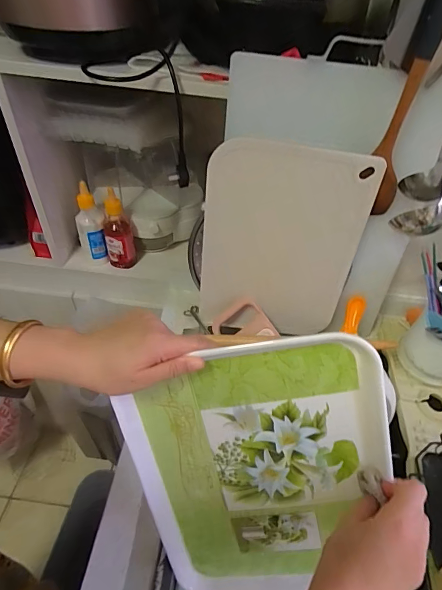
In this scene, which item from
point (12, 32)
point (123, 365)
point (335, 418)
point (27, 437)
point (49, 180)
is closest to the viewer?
point (123, 365)

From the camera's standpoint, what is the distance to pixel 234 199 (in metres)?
0.642

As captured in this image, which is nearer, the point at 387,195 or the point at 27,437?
the point at 387,195

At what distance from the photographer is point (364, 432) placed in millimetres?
378

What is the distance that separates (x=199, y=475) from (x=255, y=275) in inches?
16.53

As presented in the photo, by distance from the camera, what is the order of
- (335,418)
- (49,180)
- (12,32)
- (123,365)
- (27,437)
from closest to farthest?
(123,365)
(335,418)
(12,32)
(49,180)
(27,437)

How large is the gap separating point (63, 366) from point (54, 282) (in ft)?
1.854

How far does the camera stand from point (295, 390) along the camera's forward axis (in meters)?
0.376

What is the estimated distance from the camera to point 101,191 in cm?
86.8

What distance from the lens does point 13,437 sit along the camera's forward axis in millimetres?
1151

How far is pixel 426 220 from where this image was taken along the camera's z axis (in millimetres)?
556

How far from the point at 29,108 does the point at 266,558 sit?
78.8 centimetres

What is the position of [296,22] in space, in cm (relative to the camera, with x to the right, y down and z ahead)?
(9.9, -35.7, 51.8)

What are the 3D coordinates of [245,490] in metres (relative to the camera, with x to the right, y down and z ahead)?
(0.027, 0.219, 0.419)

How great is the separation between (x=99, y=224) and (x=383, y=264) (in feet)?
1.804

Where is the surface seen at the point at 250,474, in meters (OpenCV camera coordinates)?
(0.032, 0.198, 0.412)

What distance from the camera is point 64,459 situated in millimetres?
1355

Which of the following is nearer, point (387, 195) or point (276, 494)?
point (276, 494)

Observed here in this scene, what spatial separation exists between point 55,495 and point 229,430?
1.205 meters

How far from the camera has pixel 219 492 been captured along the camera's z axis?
0.426 m

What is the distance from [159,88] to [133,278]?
1.290ft

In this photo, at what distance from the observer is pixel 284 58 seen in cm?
52.4

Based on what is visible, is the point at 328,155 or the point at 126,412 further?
the point at 328,155
